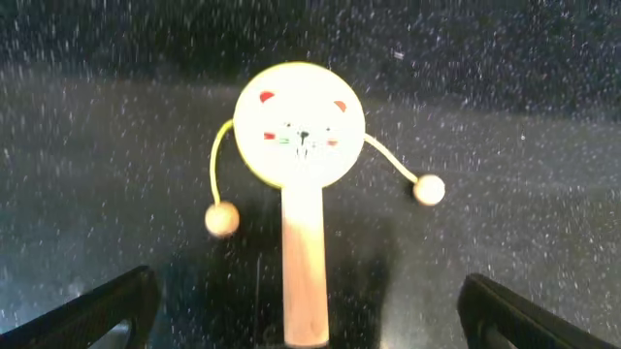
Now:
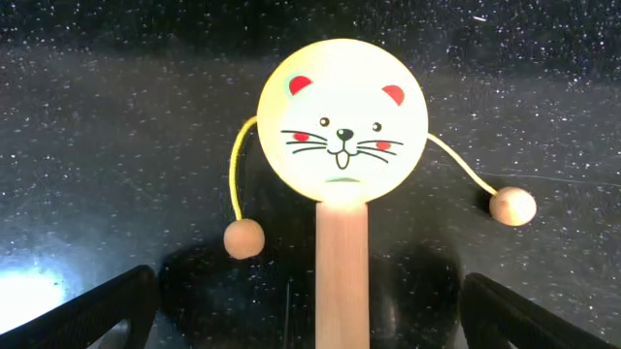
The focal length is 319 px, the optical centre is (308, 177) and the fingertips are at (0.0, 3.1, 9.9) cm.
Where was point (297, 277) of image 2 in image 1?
[266, 252]
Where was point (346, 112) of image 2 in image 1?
[304, 118]
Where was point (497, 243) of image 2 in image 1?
[421, 221]
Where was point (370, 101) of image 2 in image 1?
[322, 110]
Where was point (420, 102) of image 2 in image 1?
[358, 111]
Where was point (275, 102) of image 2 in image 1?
[248, 108]
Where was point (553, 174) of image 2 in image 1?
[456, 167]
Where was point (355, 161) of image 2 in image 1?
[311, 155]
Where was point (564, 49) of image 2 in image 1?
[457, 79]
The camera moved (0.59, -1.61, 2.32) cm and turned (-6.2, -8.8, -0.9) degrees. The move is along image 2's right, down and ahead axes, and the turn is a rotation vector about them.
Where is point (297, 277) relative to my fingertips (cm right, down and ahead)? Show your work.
In image 1: (266, 252)
Lens distortion: small
With the camera's turn undone = (266, 252) rotated by (6.2, 8.8, 0.9) degrees = (315, 216)
Parallax in y = 216 - 277 = -61 px
Pixels from centre = 216 - 177 = 39 px
Depth = (focal length * move down - pixels from centre * move ahead) / parallax = (319 * (-1.61) - 39 * 2.32) / (-61) = (-513.59 - 90.48) / (-61) = -604.07 / (-61) = 9.9 cm
Right of the camera = (x - centre x) * depth / focal length = (297 - 308) * 9.9 / 319 = -0.3 cm
Down from the camera = (y - centre y) * depth / focal length = (277 - 177) * 9.9 / 319 = 3.1 cm
Offset = (right, down, depth) - fingertips = (-0.3, 3.1, 9.9) - (0.0, 3.1, 9.9) = (-0.3, 0.0, 0.0) cm
If I closed now, would that point be between the fingertips? yes
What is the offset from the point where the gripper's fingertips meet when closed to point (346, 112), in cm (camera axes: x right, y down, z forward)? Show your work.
In image 1: (304, 118)
Lens distortion: small
With the camera's turn undone = (304, 118) rotated by (6.2, 8.8, 0.9) degrees = (355, 81)
Parallax in y = 81 - 112 = -31 px
Pixels from centre = 81 - 177 = -96 px
Depth = (focal length * move down - pixels from centre * move ahead) / parallax = (319 * (-1.61) - (-96) * 2.32) / (-31) = (-513.59 - (-222.72)) / (-31) = -290.87 / (-31) = 9.4 cm
Right of the camera = (x - centre x) * depth / focal length = (346 - 308) * 9.4 / 319 = 1.1 cm
Down from the camera = (y - centre y) * depth / focal length = (112 - 177) * 9.4 / 319 = -1.9 cm
Offset = (right, down, depth) - fingertips = (1.1, -1.9, 9.4) - (0.0, 3.1, 9.9) = (1.1, -5.0, -0.5) cm
If I closed now, would that point be between the fingertips? no
